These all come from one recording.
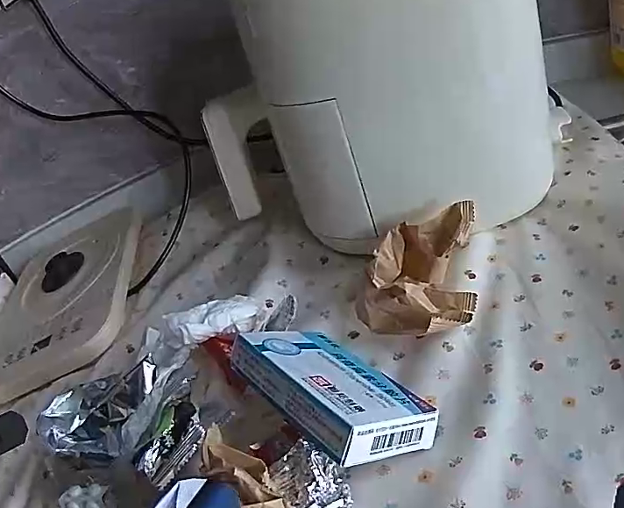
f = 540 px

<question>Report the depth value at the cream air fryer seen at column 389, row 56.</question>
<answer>30.6 cm</answer>
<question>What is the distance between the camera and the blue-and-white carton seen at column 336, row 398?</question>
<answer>25.1 cm</answer>
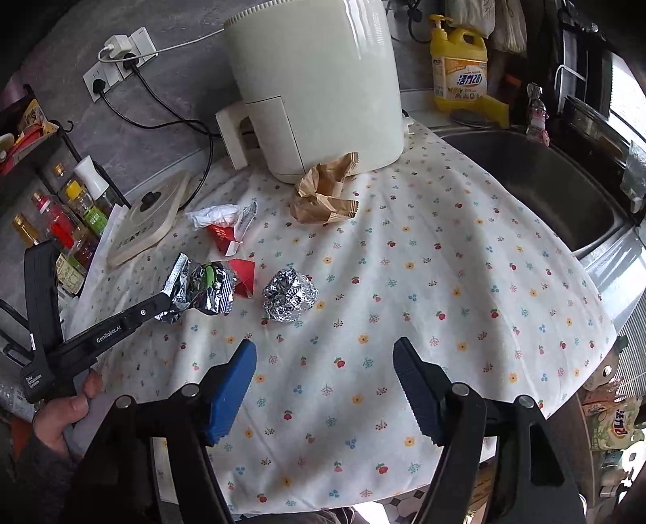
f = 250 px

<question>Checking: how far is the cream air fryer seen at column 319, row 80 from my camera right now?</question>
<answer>20.2 cm</answer>
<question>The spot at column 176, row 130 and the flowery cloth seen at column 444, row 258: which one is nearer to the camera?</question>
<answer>the flowery cloth seen at column 444, row 258</answer>
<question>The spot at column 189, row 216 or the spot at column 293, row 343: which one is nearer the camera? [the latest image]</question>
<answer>the spot at column 293, row 343</answer>
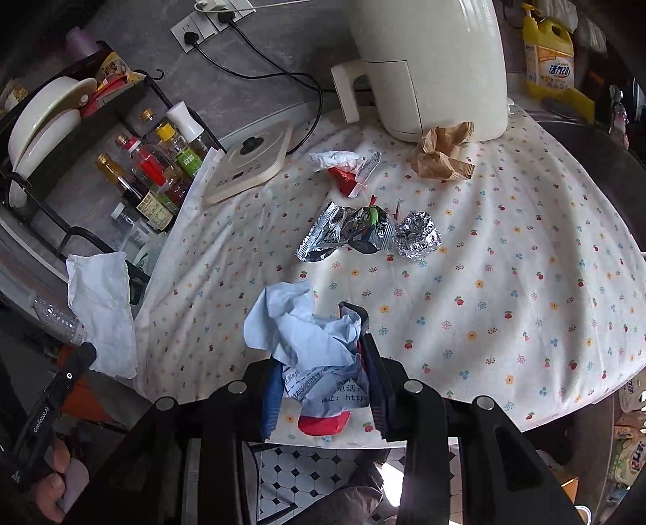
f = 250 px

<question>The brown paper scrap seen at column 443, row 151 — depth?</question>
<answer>25.4 cm</answer>
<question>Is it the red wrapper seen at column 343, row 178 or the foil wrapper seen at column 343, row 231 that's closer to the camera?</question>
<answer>the foil wrapper</answer>
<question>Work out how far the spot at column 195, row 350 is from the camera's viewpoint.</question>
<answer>26.9 cm</answer>
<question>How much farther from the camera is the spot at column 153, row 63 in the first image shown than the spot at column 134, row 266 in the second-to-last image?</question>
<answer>21.2 cm</answer>
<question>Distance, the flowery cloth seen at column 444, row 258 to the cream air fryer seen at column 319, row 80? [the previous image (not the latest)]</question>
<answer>22.4 cm</answer>
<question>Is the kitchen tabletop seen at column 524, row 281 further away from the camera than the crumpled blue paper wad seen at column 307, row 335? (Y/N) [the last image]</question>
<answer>Y</answer>
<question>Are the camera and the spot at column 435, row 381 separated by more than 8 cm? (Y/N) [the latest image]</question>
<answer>Y</answer>
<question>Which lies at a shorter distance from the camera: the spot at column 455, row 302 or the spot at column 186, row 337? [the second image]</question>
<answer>the spot at column 455, row 302</answer>
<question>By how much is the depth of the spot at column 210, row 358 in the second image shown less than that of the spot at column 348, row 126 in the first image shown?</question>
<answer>13.0 cm</answer>
